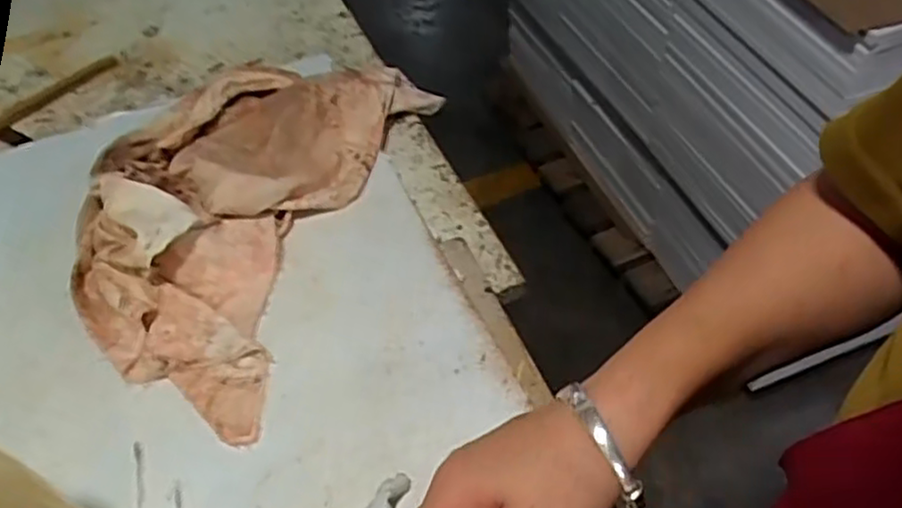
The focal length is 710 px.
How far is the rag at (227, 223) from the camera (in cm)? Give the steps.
Endpoints: (393, 68), (200, 416)
Physical span: about 32.5 cm
Span in the image = sqrt((393 - 200)^2 + (416 - 68)^2) = 398 px
Depth = focal length * physical span / span in the image = 710 * 32.5 / 398 = 58.0 cm
